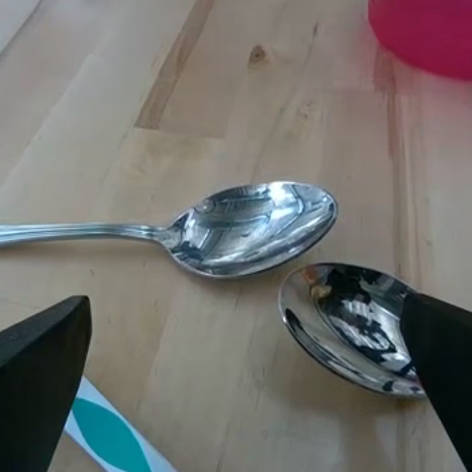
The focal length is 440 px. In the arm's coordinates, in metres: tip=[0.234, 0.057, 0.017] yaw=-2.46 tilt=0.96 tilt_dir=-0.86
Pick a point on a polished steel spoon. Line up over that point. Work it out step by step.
Polished steel spoon: pixel (252, 225)
Spot straight below the gripper: (244, 364)
Error right in the image ≈ 0.004 m
Error up in the image ≈ 0.043 m
Image right, in the arm's axes = (cos(yaw), sin(yaw)) = (cos(-2.46), sin(-2.46)) = (-0.777, -0.630)
Image up, in the arm's axes = (-sin(yaw), cos(yaw)) = (0.630, -0.777)
Move = error right × image right + error up × image up = 0.004 × (-0.777, -0.630) + 0.043 × (0.630, -0.777) = (0.024, -0.036) m
New position = tip + move = (0.234, 0.057) + (0.024, -0.036) = (0.258, 0.021) m
Distance to move = √(0.024² + (-0.036)²) = 0.043 m
Lined up to begin with (within 0.02 m)? 0.043 ≥ 0.02, so no
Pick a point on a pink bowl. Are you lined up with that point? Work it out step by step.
Pink bowl: pixel (471, 34)
Spot straight below the gripper: (244, 364)
Error right in the image ≈ 0.108 m
Error up in the image ≈ 0.141 m
Image right, in the arm's axes = (cos(yaw), sin(yaw)) = (cos(-2.46), sin(-2.46)) = (-0.777, -0.630)
Image up, in the arm's axes = (-sin(yaw), cos(yaw)) = (0.630, -0.777)
Move = error right × image right + error up × image up = 0.108 × (-0.777, -0.630) + 0.141 × (0.630, -0.777) = (0.005, -0.178) m
New position = tip + move = (0.234, 0.057) + (0.005, -0.178) = (0.239, -0.121) m
Distance to move = √(0.005² + (-0.178)²) = 0.178 m
Lined up (within 0.02 m)? 0.178 ≥ 0.02, so no
